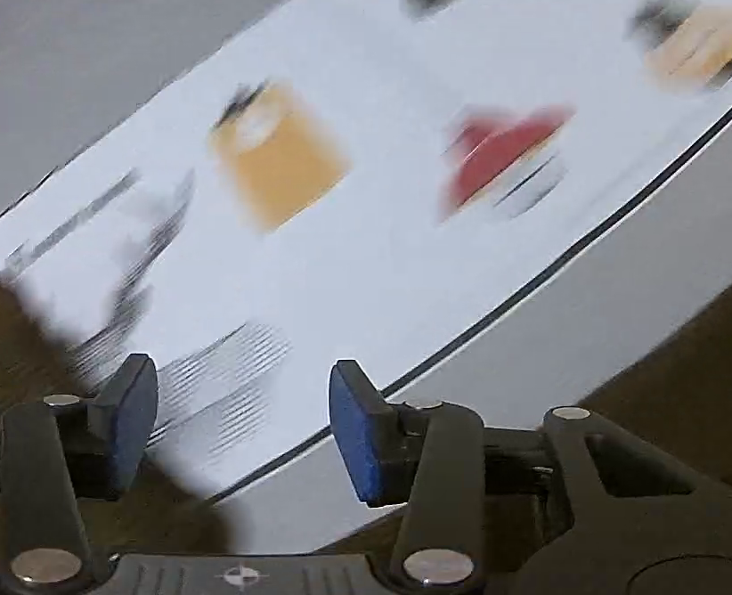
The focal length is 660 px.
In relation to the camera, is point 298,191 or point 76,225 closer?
point 298,191

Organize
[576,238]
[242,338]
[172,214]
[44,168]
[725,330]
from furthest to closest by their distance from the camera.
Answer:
[44,168] → [172,214] → [242,338] → [576,238] → [725,330]

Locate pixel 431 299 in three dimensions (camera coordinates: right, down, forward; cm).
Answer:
(3.0, 0.1, 30.8)

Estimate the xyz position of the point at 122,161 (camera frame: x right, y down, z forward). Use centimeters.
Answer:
(-17.6, -9.8, 45.5)

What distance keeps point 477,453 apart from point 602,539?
0.024 metres

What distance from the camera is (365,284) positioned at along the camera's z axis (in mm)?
327

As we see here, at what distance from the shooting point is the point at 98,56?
0.550m

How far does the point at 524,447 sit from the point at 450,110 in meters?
0.294

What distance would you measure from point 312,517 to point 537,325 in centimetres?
12.6

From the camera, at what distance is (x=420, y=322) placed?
11.97 inches

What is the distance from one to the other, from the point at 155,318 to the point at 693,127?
0.308 metres

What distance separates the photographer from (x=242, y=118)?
422mm

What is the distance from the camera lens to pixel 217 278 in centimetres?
36.8

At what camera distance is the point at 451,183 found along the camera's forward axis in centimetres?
33.4

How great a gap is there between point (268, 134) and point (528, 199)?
0.582 feet

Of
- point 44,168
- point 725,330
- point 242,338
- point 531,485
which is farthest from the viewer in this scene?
point 44,168

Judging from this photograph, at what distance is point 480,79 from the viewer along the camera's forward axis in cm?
35.8

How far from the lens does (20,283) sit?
17.09 inches

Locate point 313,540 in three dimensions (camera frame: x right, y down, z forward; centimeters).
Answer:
(-1.9, 10.6, 27.7)

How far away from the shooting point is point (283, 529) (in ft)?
0.929

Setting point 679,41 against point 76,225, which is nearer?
point 679,41

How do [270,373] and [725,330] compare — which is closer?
[725,330]

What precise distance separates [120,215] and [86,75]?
204 millimetres
